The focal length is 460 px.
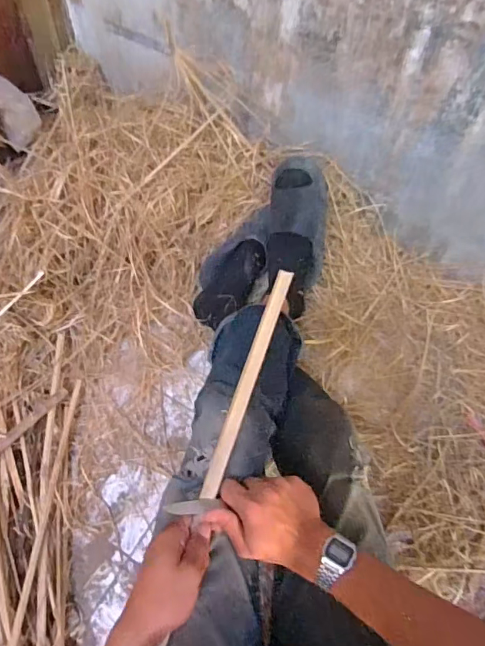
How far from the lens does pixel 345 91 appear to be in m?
0.96

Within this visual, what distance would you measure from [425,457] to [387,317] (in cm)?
31.0

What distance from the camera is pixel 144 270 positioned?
3.406ft

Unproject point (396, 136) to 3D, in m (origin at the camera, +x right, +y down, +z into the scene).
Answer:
(0.297, -0.360, 0.962)

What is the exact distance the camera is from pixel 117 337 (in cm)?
100.5

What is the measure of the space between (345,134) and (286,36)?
0.21 meters

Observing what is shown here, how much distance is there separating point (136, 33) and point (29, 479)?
0.99 m

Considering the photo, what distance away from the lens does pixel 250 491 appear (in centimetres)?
51.4

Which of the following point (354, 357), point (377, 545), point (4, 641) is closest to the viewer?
point (377, 545)

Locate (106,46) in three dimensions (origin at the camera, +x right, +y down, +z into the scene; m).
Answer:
(-0.331, -0.662, 1.155)

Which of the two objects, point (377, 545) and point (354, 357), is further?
point (354, 357)

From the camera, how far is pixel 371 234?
1.10 m

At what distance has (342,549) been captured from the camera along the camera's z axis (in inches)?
18.87

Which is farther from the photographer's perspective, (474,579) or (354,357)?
(354,357)

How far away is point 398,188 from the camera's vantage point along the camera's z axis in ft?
3.42

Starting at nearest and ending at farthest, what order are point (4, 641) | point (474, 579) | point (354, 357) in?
point (4, 641) < point (474, 579) < point (354, 357)

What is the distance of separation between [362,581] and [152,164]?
905mm

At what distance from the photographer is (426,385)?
3.225 feet

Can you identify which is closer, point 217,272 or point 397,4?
point 397,4

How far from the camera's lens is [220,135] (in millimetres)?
1063

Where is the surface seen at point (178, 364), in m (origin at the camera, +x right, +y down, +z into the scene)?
(-0.141, 0.091, 0.989)

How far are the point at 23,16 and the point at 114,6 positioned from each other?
0.23 metres

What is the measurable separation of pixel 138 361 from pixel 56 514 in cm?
34.6
